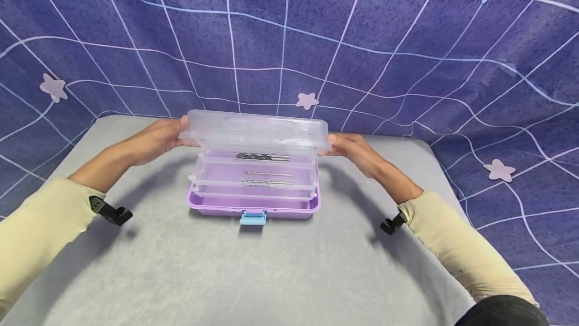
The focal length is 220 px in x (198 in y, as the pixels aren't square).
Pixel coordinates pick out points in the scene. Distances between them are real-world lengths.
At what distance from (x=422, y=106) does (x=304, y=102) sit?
0.309 m

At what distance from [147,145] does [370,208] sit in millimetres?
485

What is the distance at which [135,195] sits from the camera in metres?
0.485

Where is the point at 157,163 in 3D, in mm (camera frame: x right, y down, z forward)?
(-348, 1, 544)

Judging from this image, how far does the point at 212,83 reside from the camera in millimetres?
508

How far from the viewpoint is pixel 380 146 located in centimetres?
67.6

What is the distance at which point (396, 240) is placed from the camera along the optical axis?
484 millimetres

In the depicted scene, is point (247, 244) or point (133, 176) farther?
point (133, 176)

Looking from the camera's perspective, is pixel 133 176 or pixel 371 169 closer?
pixel 371 169

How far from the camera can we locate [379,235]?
1.600ft

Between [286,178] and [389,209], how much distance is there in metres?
0.283

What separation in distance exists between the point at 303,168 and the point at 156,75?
42.7cm

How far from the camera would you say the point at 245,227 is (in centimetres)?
46.4

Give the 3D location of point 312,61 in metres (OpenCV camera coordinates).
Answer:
(0.035, -0.233, 0.447)

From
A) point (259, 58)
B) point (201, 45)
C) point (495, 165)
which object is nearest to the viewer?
point (201, 45)

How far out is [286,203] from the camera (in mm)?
488

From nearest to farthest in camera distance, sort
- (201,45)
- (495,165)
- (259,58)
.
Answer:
(201,45) < (259,58) < (495,165)

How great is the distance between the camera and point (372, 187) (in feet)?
1.865

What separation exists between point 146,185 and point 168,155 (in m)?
0.099

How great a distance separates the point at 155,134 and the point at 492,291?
554 mm

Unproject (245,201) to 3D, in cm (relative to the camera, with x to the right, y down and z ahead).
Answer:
(-11.1, 9.6, 48.0)

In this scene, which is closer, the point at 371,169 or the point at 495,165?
the point at 371,169

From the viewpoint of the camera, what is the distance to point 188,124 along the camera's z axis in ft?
1.142
